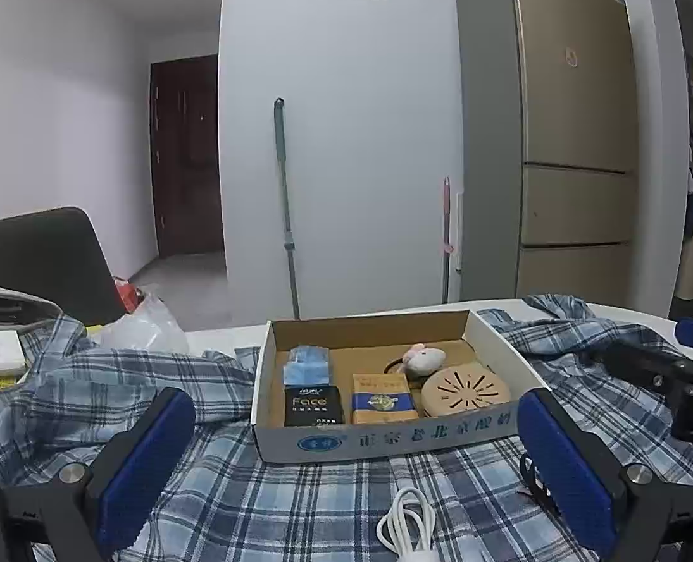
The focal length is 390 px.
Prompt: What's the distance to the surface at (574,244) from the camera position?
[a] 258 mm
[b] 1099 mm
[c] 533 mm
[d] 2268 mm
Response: [b] 1099 mm

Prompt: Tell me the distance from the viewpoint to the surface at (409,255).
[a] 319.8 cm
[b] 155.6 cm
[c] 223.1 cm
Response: [b] 155.6 cm

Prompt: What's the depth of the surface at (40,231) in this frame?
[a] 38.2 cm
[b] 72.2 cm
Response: [b] 72.2 cm

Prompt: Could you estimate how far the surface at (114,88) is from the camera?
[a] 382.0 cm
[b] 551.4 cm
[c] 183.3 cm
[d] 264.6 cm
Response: [d] 264.6 cm

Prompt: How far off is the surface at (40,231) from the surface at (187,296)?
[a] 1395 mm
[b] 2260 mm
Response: [b] 2260 mm

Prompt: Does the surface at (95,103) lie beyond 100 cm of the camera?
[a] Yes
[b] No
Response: [a] Yes

